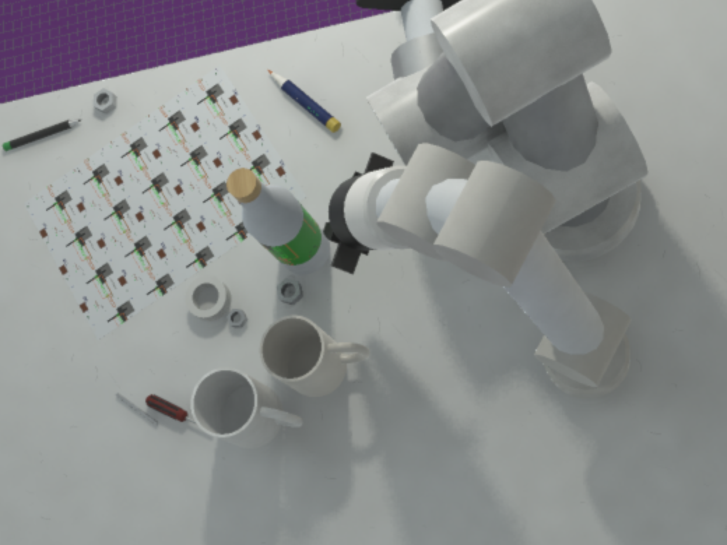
What's the distance to the marker seen at 306,102 from the camera position (centimetres)? Reply in plain English.
Relative to the camera, the marker seen at 306,102 sits at a depth of 139 cm.
What's the distance to pixel 471,266 from the camera position (centimetres)? Reply in plain English.
Relative to the camera, pixel 471,266 sits at a depth of 90 cm.
What's the distance to pixel 379,422 from the camera position (centimetres)? Reply in plain English.
Relative to the camera, pixel 379,422 sits at a depth of 128 cm.
What's the distance to pixel 401,139 from the camera position (centimetres)? Reply in plain English.
Relative to the camera, pixel 401,139 sits at a depth of 116 cm.
What's the distance to the pen seen at 39,134 from the camera position (centimetres)? Reply in plain English.
Relative to the camera, the pen seen at 39,134 sits at a depth of 146 cm.
What's the distance to the screwdriver seen at 168,408 from the camera position (centimetres)? Reply in plain English.
Relative to the camera, the screwdriver seen at 168,408 sits at a depth of 133 cm.
